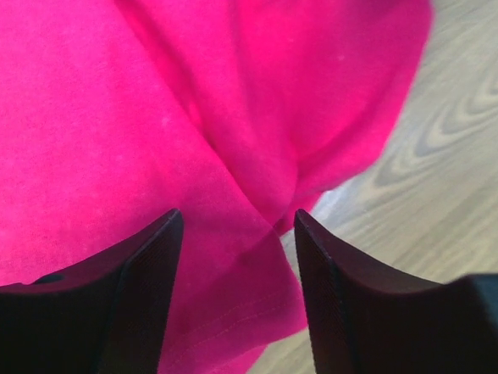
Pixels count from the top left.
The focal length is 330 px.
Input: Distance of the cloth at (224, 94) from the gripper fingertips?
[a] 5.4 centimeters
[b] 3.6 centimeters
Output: a
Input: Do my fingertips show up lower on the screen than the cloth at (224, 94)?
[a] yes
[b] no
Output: a
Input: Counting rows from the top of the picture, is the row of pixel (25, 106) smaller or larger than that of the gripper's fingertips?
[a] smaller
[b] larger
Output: a
